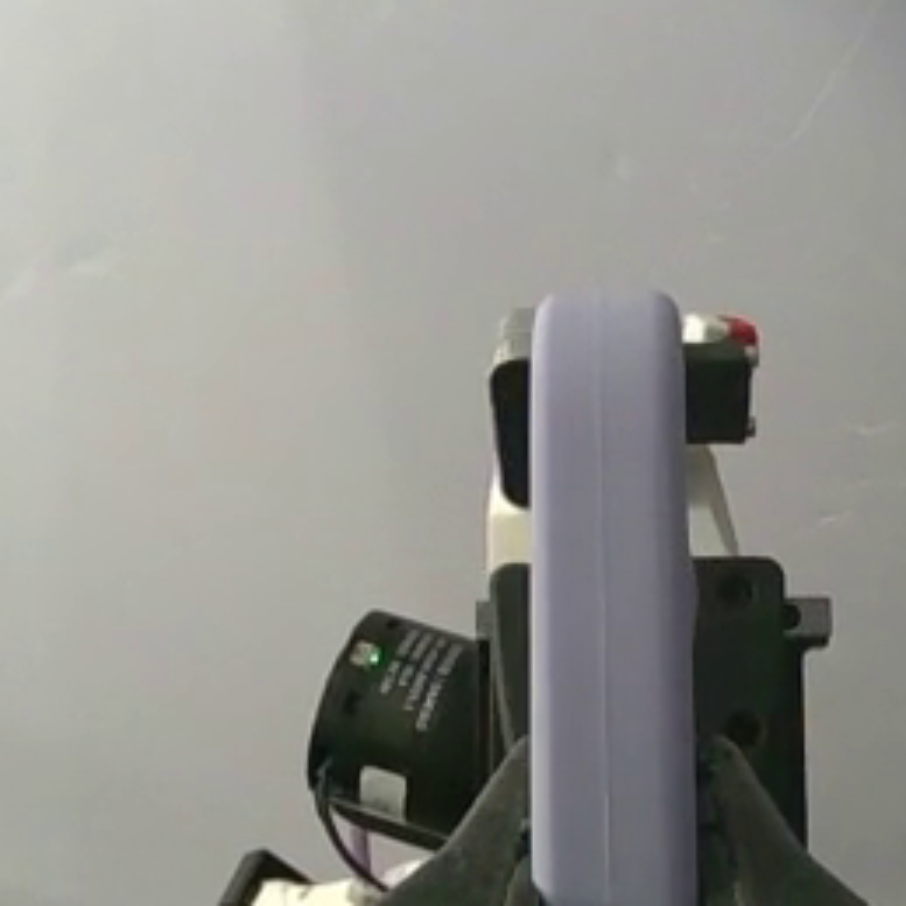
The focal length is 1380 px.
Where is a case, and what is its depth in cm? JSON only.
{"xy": [606, 610], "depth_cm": 10.4}
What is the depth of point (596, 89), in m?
0.788
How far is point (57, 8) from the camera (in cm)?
77.4
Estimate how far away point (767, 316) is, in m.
0.813
